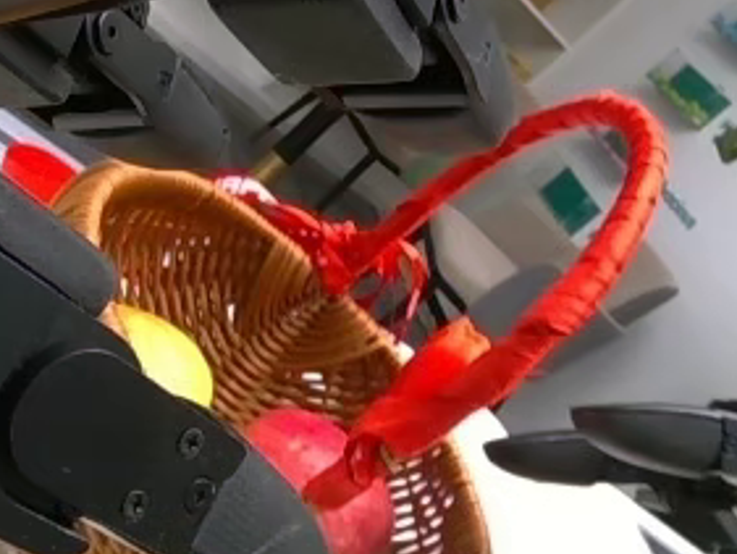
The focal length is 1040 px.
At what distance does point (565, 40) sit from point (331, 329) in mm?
3895

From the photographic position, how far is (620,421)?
0.284 metres

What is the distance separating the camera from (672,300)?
321.5 centimetres

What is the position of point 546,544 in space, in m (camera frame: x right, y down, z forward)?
(0.114, 0.171, 0.685)

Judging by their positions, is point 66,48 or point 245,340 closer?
point 66,48

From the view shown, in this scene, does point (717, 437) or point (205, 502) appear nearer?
point (205, 502)

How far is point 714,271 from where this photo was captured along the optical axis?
3.175 m

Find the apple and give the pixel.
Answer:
(308, 460)

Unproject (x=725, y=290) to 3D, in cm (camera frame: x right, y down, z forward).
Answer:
(104.6, 3.5, 311.9)

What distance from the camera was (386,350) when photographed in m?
0.403

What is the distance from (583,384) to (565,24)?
62.36 inches

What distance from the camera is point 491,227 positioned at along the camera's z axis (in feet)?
11.411

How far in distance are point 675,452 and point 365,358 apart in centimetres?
14.9

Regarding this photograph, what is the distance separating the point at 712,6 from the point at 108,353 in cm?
389.0

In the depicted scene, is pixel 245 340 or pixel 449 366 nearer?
pixel 449 366

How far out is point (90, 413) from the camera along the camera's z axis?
0.101 metres

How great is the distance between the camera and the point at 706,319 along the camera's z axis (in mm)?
3113

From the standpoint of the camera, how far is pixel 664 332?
3.190 meters
